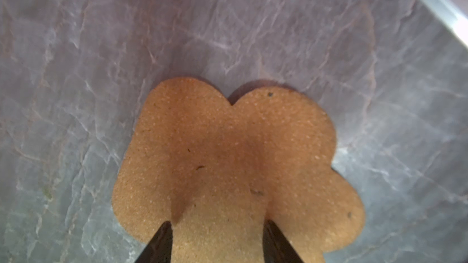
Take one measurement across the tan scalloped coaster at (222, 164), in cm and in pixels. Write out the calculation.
Physical span ≈ 12.7 cm
Opposite edges: (116, 180), (362, 205)
Span in the image = √((362 − 116)² + (205 − 180)²) = 247 px
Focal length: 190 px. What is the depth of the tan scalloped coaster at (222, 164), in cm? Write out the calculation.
Distance = focal length × physical span ÷ span in the image = 190 × 12.7 ÷ 247 = 9.8 cm
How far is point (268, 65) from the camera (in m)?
0.093
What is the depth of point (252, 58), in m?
0.093
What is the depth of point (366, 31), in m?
0.086
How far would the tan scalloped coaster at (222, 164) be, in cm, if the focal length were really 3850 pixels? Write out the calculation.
Distance = focal length × physical span ÷ span in the image = 3850 × 12.7 ÷ 247 = 198.0 cm
